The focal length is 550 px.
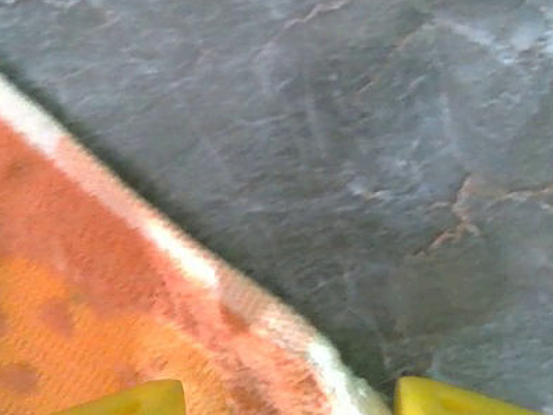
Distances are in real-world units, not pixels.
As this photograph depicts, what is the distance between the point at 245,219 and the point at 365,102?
0.029 m

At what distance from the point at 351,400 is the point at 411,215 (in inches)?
1.35

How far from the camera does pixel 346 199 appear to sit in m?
0.095

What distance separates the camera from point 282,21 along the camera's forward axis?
9.1 centimetres

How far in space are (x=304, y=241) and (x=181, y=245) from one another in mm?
22

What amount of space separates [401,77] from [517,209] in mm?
30

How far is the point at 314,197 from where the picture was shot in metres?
0.096

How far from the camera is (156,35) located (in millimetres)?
95

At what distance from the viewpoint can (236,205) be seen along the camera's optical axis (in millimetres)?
98

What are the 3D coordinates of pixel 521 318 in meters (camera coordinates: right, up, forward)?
(0.043, -0.019, 0.094)

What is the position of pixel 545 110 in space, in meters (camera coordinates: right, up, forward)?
(0.044, 0.016, 0.088)

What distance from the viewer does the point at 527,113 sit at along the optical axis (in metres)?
0.088

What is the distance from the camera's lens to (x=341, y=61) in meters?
0.091

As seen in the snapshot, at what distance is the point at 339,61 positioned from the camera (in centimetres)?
9.1

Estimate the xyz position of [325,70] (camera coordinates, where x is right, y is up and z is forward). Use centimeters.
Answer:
(0.8, 2.3, 9.2)

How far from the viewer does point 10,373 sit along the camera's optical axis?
10.8 cm

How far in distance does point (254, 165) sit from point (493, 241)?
0.043 m

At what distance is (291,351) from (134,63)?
0.058 m
